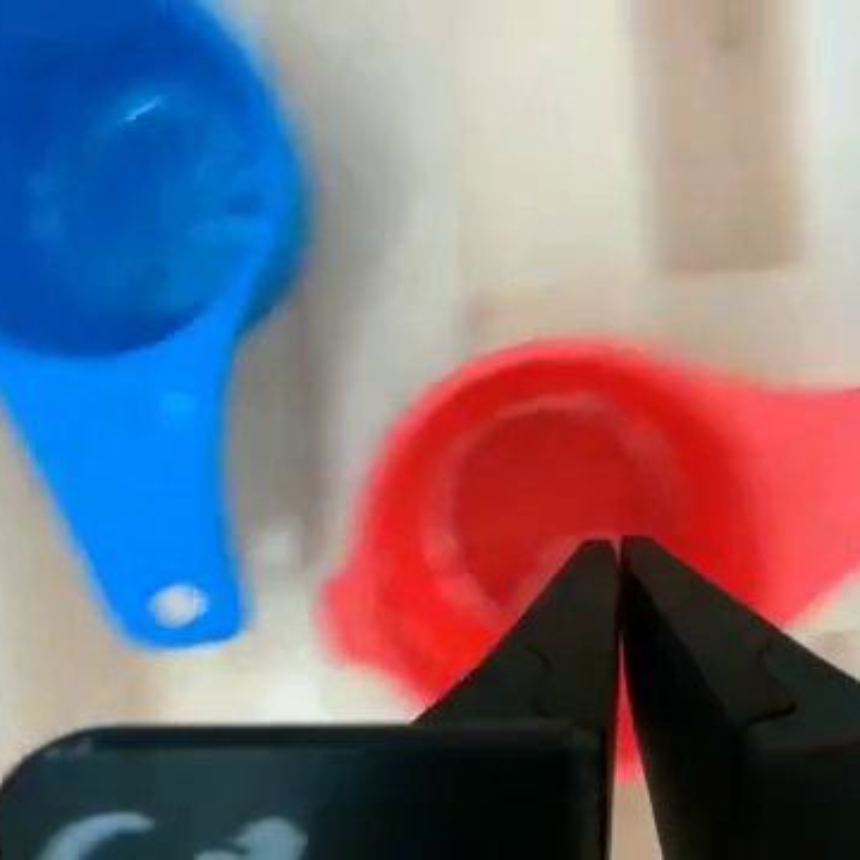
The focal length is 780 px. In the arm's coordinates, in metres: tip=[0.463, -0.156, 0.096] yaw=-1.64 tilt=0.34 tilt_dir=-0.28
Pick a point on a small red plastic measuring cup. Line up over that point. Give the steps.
Small red plastic measuring cup: at (581, 440)
Where the gripper would land: (565, 515)
Error right in the image ≈ 0.004 m
Error up in the image ≈ 0.017 m
Image right, in the arm's axes = (cos(yaw), sin(yaw)) = (cos(-1.64), sin(-1.64)) = (-0.069, -0.998)
Image up, in the arm's axes = (-sin(yaw), cos(yaw)) = (0.998, -0.069)
Move = error right * image right + error up * image up = 0.004 * (-0.069, -0.998) + 0.017 * (0.998, -0.069) = (0.017, -0.005) m
New position = tip + move = (0.463, -0.156) + (0.017, -0.005) = (0.480, -0.161) m
Distance to move = sqrt(0.017^2 + (-0.005)^2) = 0.018 m
Lined up before the move (within 0.02 m)? 0.018 < 0.02, so yes
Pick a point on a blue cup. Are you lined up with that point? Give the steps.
Blue cup: at (68, 177)
Where the gripper would land: (565, 515)
Error right in the image ≈ -0.119 m
Error up in the image ≈ 0.081 m
Image right, in the arm's axes = (cos(yaw), sin(yaw)) = (cos(-1.64), sin(-1.64)) = (-0.069, -0.998)
Image up, in the arm's axes = (-sin(yaw), cos(yaw)) = (0.998, -0.069)
Move = error right * image right + error up * image up = -0.119 * (-0.069, -0.998) + 0.081 * (0.998, -0.069) = (0.089, 0.113) m
New position = tip + move = (0.463, -0.156) + (0.089, 0.113) = (0.552, -0.043) m
Distance to move = sqrt(0.089^2 + 0.113^2) = 0.144 m
Lined up (within 0.02 m)? 0.144 >= 0.02, so no
